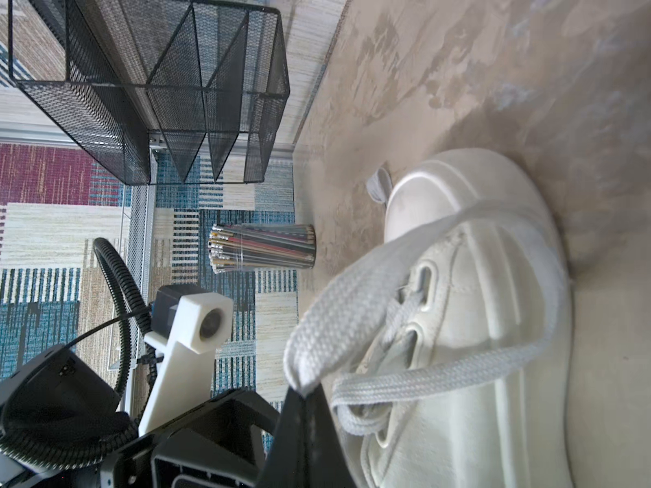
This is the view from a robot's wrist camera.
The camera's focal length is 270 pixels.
Checking: how far is pixel (212,311) from my camera right now?
A: 18 cm
B: 28 cm
A
Find which of pixel (426,114) and pixel (592,77) lies farther from the camera.
A: pixel (592,77)
B: pixel (426,114)
B
Can you tell me which is farther away, pixel (16,259) or pixel (423,321)?
A: pixel (16,259)
B: pixel (423,321)
A
